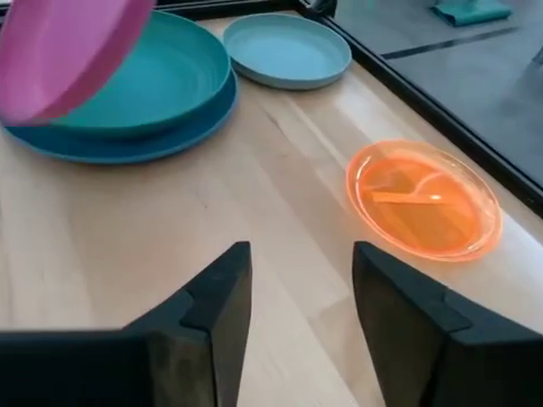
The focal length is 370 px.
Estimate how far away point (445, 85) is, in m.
2.41
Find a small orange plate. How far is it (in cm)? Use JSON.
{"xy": [423, 201], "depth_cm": 37.4}
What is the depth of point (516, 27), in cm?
317.8
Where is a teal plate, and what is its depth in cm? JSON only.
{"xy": [170, 77], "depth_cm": 44.8}
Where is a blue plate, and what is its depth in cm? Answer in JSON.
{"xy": [57, 143], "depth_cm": 34.2}
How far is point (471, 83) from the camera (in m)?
2.48
